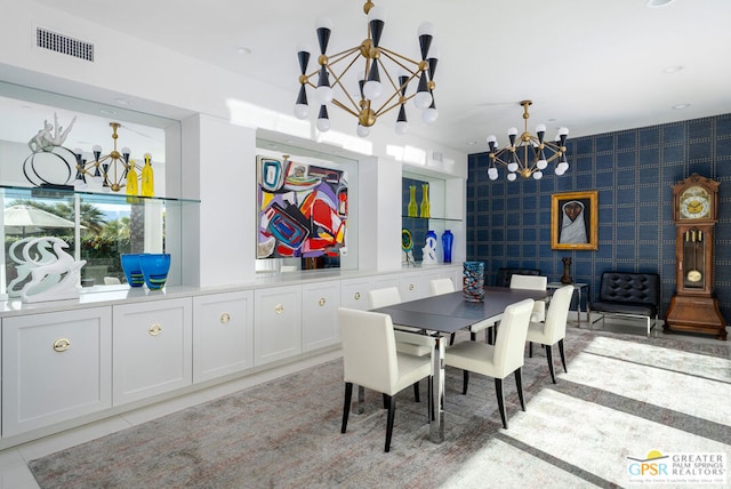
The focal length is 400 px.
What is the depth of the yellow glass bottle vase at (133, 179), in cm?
360.0
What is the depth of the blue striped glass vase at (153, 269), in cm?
350.0
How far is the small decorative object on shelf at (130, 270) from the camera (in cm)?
356.2
